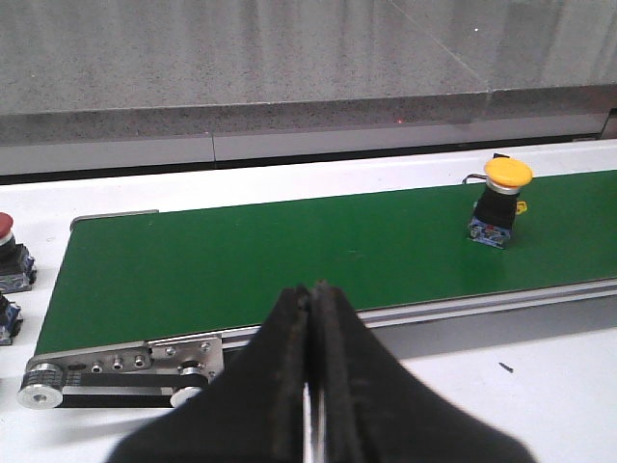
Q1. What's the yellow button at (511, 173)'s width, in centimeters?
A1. 4 cm

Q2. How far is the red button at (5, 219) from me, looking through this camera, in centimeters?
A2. 43 cm

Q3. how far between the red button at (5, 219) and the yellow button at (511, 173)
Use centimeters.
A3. 45 cm

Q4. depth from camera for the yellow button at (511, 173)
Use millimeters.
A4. 405 mm

